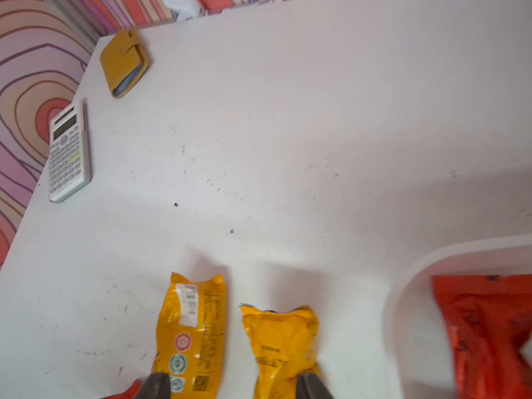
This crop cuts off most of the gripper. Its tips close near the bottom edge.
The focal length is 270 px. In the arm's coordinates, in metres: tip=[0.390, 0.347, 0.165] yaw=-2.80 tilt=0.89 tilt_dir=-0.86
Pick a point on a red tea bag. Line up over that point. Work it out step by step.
Red tea bag: at (493, 308)
Where the gripper would land: (314, 361)
Error right in the image ~ 0.117 m
Error up in the image ~ 0.034 m
Image right, in the arm's axes = (cos(yaw), sin(yaw)) = (cos(-2.80), sin(-2.80)) = (-0.942, -0.335)
Image up, in the arm's axes = (-sin(yaw), cos(yaw)) = (0.335, -0.942)
Move = error right * image right + error up * image up = 0.117 * (-0.942, -0.335) + 0.034 * (0.335, -0.942) = (-0.099, -0.071) m
Target = tip + move = (0.390, 0.347) + (-0.099, -0.071) = (0.291, 0.276) m
Distance to move = sqrt((-0.099)**2 + (-0.071)**2) = 0.122 m
Lined up already (within 0.02 m)? 0.122 >= 0.02, so no
